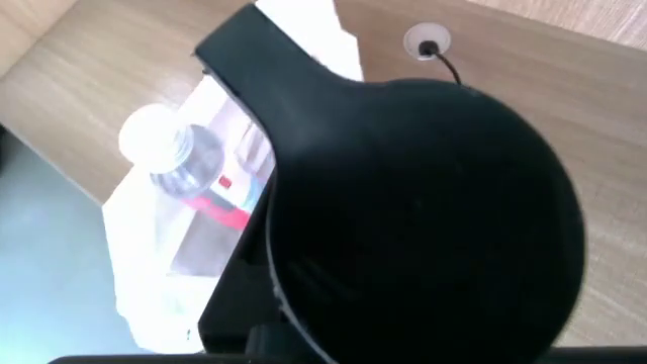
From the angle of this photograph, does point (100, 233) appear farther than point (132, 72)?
Yes

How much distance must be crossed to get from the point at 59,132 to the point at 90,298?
2.922 feet

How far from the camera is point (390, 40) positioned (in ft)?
1.473

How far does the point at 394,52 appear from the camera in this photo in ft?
1.442

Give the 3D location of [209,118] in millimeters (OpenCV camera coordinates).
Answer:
(-122, -67, 357)

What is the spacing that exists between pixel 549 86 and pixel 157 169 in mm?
417

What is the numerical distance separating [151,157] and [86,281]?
126.4cm

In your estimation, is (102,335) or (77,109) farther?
(102,335)

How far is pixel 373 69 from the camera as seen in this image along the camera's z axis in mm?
433

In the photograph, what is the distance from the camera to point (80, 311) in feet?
3.637

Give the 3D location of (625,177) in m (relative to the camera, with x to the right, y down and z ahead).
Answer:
(0.298, -0.003, 0.324)

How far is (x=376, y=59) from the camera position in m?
0.440

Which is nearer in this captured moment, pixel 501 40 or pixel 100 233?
pixel 501 40

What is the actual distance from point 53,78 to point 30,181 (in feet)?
3.739

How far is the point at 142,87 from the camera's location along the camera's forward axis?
49.3cm

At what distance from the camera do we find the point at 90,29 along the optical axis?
1.880ft

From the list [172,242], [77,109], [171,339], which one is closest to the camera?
[171,339]

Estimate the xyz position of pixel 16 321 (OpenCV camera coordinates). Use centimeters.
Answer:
(-105.1, 48.3, 112.7)

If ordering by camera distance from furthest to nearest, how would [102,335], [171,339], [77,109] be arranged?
[102,335] → [77,109] → [171,339]

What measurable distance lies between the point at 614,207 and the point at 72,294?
146.2 centimetres

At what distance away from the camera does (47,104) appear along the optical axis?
1.695ft

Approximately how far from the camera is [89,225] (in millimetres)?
1251

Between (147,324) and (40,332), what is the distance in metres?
1.240
